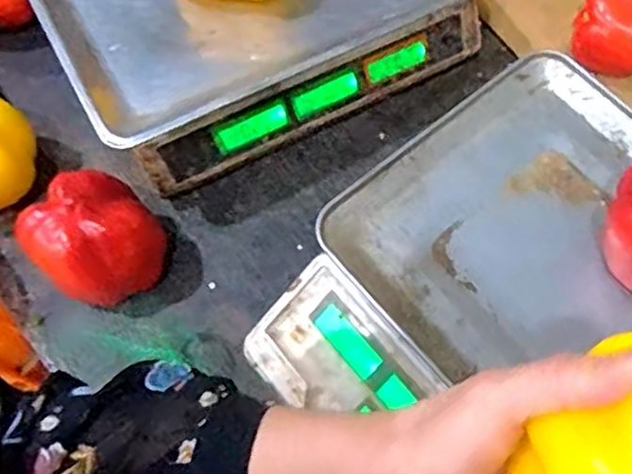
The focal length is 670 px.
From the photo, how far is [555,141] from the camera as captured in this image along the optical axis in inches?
18.95

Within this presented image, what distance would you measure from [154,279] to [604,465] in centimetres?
41.3

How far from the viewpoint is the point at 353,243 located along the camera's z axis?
45.8 cm

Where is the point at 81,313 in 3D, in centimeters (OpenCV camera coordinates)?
(-18.5, 6.2, 57.2)

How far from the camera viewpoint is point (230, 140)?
0.58 meters

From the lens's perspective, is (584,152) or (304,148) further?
(304,148)

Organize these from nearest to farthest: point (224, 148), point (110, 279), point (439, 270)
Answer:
point (439, 270) → point (110, 279) → point (224, 148)

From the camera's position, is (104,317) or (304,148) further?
(304,148)

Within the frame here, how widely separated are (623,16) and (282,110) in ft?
1.00

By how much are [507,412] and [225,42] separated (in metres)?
0.41

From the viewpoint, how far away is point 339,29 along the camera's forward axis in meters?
0.54

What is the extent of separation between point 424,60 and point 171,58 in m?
0.21

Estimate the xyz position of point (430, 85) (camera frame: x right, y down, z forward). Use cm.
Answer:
(11.1, -14.6, 63.5)

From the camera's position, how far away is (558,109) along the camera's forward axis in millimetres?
489

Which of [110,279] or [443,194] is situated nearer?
[443,194]

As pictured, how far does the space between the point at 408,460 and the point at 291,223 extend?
1.166 feet

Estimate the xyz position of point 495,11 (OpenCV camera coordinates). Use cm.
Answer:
(17.6, -22.0, 63.5)

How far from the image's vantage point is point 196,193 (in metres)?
0.62

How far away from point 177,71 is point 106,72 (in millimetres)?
54

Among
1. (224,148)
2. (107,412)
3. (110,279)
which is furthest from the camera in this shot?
(224,148)

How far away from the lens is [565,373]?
22.4 centimetres

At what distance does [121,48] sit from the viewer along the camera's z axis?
565 millimetres

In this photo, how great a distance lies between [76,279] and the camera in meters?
0.52
